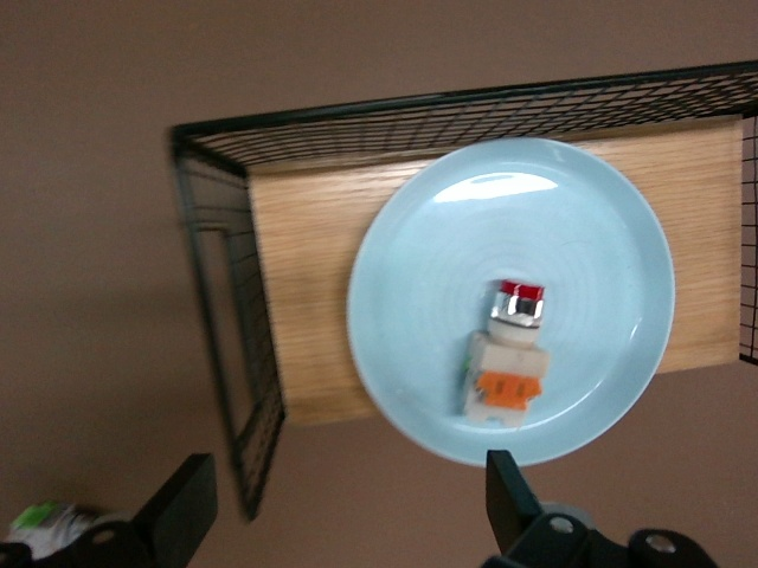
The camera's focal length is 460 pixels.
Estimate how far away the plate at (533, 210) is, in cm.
28.3
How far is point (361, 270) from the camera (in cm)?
26.0
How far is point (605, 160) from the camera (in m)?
0.30
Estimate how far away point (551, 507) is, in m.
0.44
